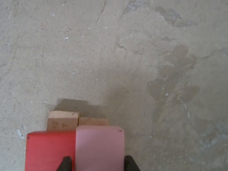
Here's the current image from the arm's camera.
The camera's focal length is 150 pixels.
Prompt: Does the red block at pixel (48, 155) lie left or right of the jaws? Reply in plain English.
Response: For the red block at pixel (48, 155), it's left.

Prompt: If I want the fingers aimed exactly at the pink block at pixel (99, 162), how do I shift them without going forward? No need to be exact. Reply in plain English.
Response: It needs 0.00 m right and 0.02 m up.

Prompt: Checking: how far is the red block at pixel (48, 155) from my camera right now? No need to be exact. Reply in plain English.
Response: I'd estimate 0.10 m.

